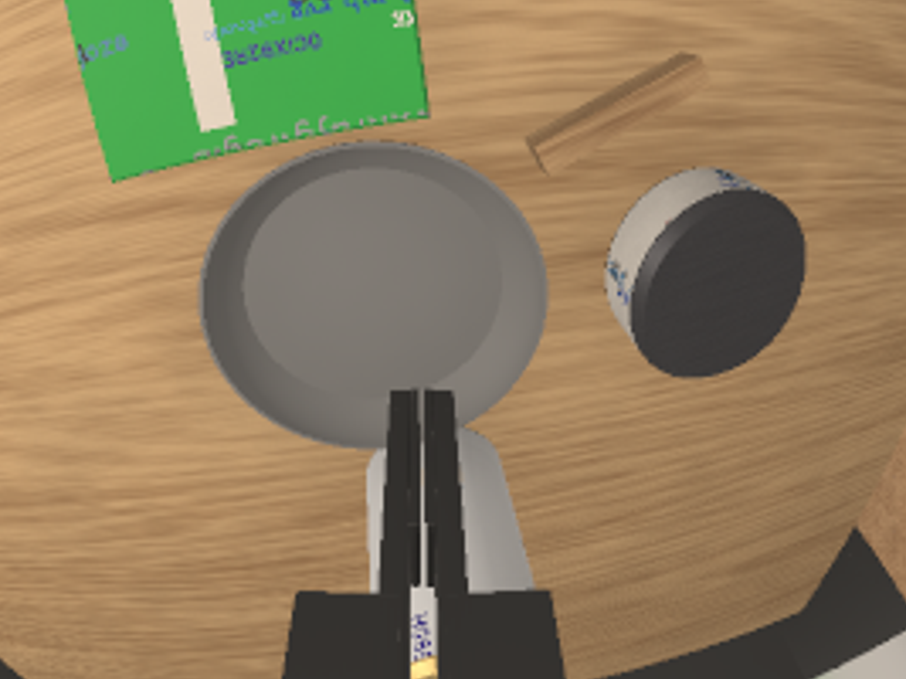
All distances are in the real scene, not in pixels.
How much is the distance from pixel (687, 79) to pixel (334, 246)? 14cm.
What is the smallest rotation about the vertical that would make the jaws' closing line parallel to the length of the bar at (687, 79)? 31 deg.
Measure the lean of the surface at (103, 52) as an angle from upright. 90 deg.
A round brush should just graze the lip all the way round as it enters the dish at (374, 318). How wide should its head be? 13cm.
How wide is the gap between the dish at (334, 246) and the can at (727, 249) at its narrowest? 3cm.
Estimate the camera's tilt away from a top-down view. 34 deg.
